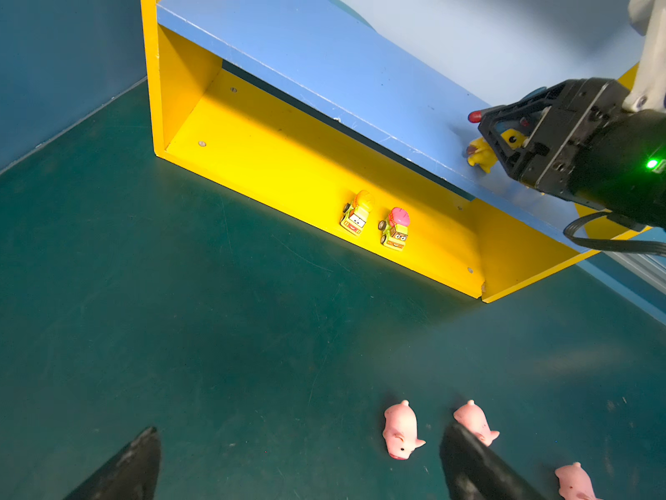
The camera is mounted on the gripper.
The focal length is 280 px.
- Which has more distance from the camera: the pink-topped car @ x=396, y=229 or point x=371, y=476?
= pink-topped car @ x=396, y=229
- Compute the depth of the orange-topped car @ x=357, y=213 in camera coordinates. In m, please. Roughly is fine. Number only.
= 0.36
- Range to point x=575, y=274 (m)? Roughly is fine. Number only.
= 0.61
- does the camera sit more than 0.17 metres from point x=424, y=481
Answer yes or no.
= yes
